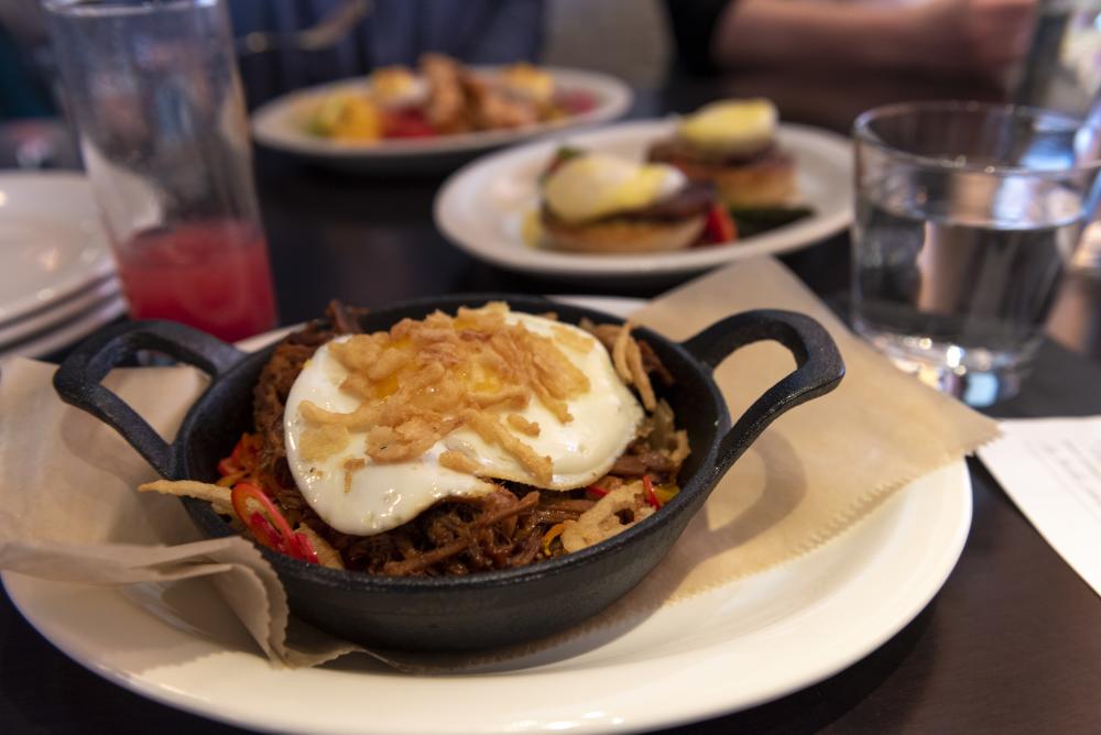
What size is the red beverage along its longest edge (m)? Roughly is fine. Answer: 0.07
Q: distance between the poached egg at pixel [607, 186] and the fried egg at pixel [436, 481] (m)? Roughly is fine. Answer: 0.29
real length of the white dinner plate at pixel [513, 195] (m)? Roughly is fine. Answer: 0.23
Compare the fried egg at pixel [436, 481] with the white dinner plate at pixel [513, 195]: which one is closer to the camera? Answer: fried egg
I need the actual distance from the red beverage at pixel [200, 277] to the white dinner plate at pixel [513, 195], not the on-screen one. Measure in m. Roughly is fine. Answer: 0.24
